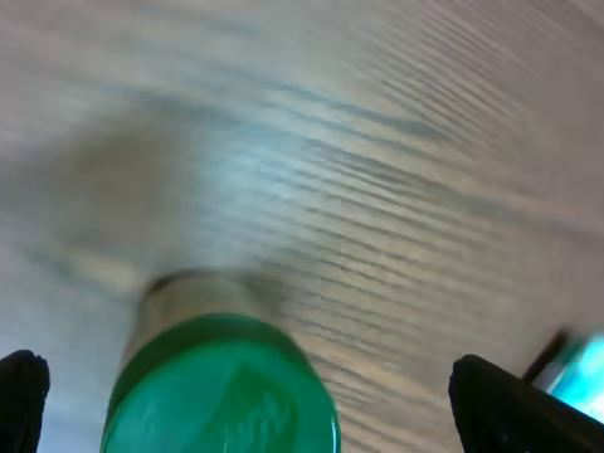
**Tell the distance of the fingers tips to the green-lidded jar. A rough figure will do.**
The green-lidded jar is 1 cm away.

